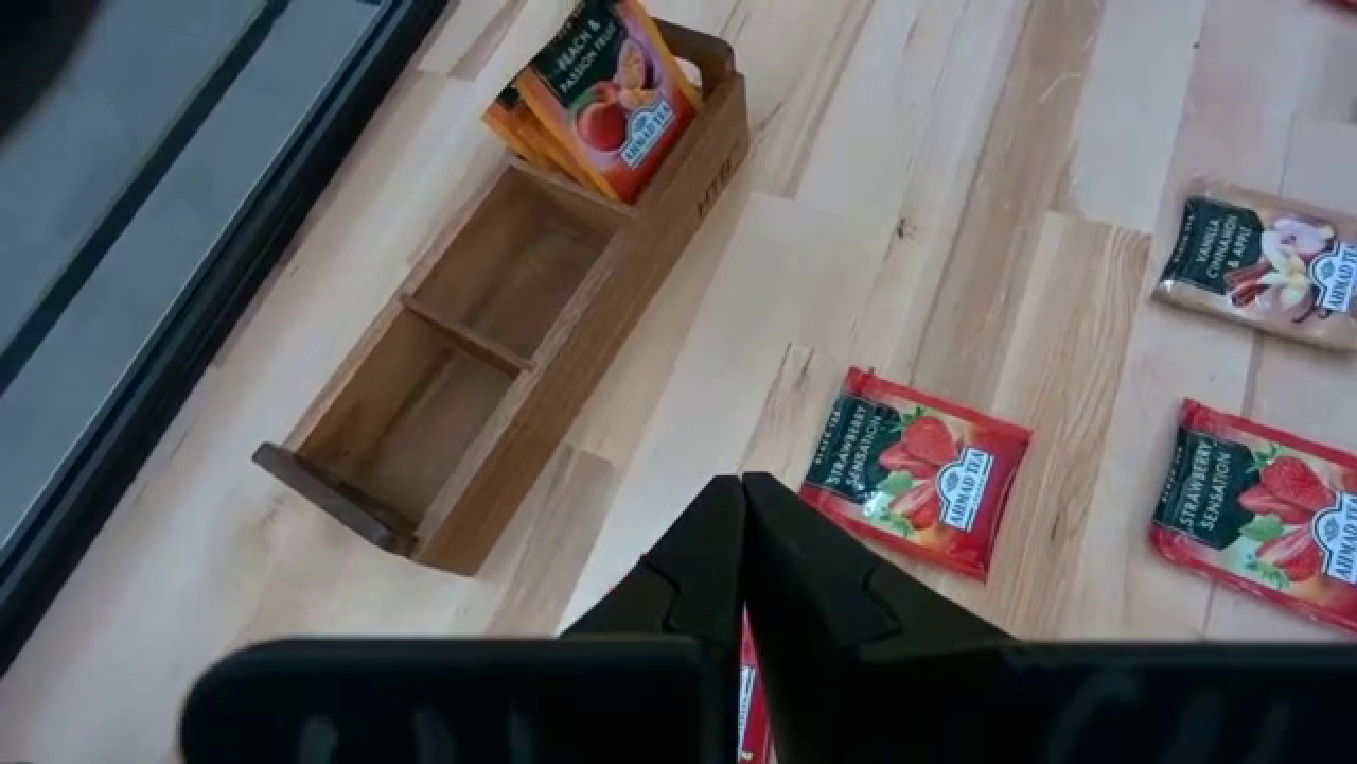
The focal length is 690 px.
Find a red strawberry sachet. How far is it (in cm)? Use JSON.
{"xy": [917, 457], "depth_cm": 27.4}
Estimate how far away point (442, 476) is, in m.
0.300
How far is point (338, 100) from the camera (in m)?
0.376
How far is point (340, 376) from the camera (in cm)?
27.7
